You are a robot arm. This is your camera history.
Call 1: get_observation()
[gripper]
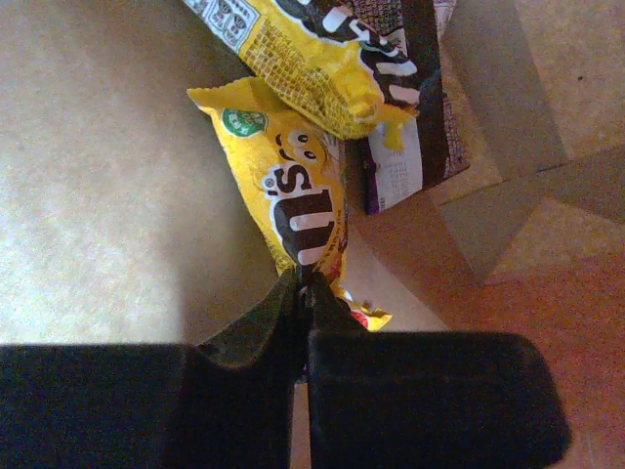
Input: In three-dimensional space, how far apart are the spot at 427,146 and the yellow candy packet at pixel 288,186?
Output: 0.080 metres
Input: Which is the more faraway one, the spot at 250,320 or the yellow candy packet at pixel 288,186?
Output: the yellow candy packet at pixel 288,186
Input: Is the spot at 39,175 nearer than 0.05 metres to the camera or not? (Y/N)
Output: N
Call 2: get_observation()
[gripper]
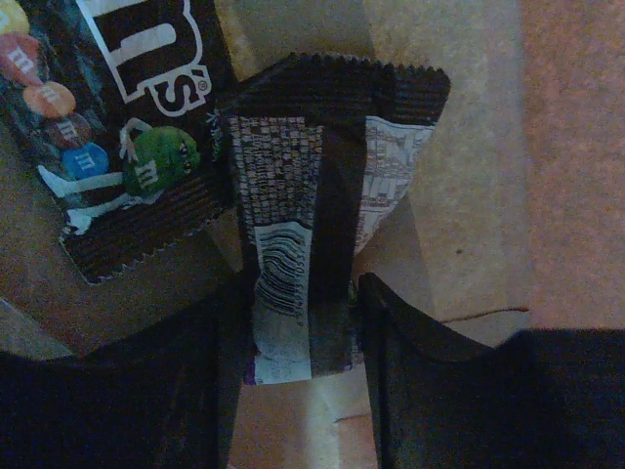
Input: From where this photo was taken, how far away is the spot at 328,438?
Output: 0.223 metres
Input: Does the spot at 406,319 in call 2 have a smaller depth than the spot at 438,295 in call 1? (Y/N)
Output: Y
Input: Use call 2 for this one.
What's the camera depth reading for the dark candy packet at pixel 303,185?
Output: 0.098 metres
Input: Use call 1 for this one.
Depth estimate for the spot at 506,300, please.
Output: 0.242 metres
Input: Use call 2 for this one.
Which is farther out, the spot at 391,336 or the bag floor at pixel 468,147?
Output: the bag floor at pixel 468,147
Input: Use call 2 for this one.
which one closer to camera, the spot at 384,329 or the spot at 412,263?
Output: the spot at 384,329
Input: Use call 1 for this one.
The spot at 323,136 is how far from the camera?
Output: 0.137 metres
